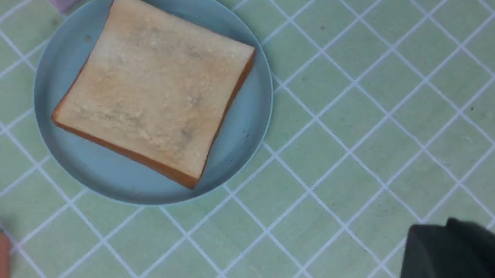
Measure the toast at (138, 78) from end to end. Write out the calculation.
Physical size ≈ 11.6 cm
Edges: (89, 55), (223, 119)
Size in pixels = √((223 - 89)² + (119 - 55)²) = 148 px
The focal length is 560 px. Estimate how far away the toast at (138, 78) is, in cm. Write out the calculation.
Distance = focal length × physical size / size in pixels = 560 × 11.6 / 148 = 43.9 cm
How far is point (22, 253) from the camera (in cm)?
42.6
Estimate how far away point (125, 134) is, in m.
0.422
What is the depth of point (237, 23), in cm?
50.4
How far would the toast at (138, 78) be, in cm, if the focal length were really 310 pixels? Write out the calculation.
Distance = focal length × physical size / size in pixels = 310 × 11.6 / 148 = 24.3 cm
